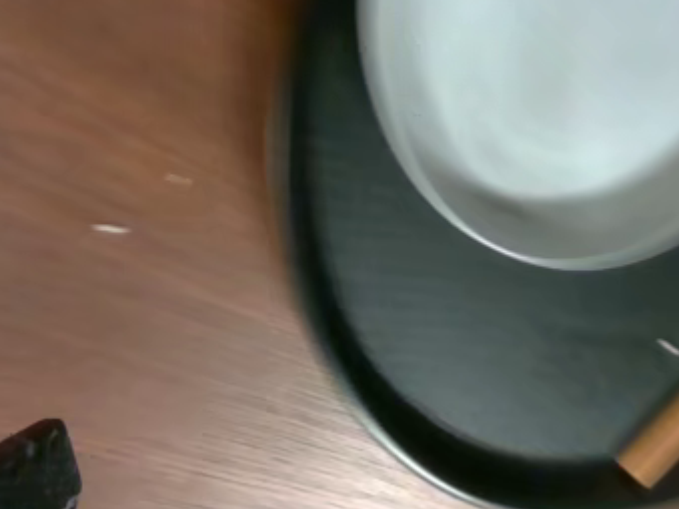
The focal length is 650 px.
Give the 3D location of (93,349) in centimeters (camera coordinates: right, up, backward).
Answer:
(-8.1, -3.1, -22.6)

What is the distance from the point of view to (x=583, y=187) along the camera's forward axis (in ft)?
0.83

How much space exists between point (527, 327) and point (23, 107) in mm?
203

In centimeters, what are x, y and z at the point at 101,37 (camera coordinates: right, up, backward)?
(-6.9, 6.3, -19.2)

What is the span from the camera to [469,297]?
0.853 feet

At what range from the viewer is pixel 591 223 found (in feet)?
0.83

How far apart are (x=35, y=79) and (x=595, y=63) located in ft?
0.62

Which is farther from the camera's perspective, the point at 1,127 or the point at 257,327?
the point at 257,327

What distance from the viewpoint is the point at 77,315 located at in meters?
0.22

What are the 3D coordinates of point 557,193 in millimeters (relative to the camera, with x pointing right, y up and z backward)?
(86, 24, -249)

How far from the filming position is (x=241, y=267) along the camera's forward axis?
0.748 feet

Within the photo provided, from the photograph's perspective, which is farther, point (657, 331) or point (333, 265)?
point (657, 331)

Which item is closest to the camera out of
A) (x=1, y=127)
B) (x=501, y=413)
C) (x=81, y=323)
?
(x=1, y=127)

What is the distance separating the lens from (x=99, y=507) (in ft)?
0.82

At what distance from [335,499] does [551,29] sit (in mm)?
206

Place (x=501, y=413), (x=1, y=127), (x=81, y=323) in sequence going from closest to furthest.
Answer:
(x=1, y=127), (x=81, y=323), (x=501, y=413)

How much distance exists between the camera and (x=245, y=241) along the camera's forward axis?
22.5 cm

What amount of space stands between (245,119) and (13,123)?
0.07 meters

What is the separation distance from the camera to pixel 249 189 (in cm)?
21.9

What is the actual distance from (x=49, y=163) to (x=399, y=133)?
10.9 centimetres

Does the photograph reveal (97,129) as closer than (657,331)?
Yes

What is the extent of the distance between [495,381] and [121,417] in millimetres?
149

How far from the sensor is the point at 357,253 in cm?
23.9
